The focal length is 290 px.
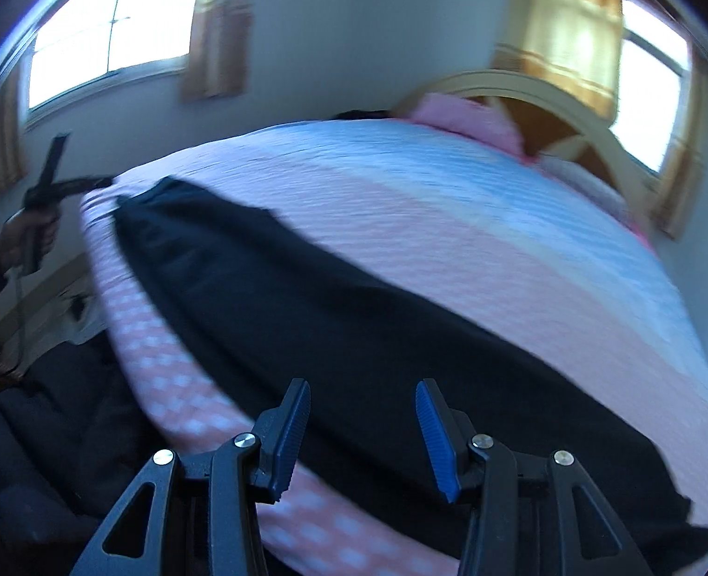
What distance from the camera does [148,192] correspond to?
0.328 meters

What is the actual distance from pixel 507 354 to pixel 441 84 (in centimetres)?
193.5

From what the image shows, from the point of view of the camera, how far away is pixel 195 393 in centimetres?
15.5

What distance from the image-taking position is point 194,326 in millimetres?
187

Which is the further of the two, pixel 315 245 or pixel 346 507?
pixel 315 245

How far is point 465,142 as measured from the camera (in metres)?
1.060

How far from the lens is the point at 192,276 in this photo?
8.71 inches

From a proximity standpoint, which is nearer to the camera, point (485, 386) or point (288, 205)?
point (485, 386)

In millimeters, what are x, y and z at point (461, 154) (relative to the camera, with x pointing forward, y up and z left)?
(819, 446, -347)

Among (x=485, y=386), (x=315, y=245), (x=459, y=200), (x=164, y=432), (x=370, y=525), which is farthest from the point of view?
(x=459, y=200)

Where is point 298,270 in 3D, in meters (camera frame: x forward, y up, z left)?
(0.237, 0.015, 0.046)

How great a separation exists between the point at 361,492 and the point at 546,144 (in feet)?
6.182

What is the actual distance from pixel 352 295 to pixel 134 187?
466mm

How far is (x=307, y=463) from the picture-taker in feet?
0.426

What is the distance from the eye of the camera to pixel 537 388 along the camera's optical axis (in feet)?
0.572

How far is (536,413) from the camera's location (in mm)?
158

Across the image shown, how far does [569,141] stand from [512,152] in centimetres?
53.2

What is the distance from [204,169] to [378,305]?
43.6 cm

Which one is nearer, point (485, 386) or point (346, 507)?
point (346, 507)

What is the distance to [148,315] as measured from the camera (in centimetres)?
19.6

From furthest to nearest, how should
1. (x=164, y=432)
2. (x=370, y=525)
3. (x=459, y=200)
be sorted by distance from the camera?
(x=459, y=200) > (x=164, y=432) > (x=370, y=525)

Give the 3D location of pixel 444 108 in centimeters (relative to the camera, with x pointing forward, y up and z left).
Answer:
(119.9, 93.2, -44.9)

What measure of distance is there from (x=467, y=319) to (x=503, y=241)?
0.669 feet
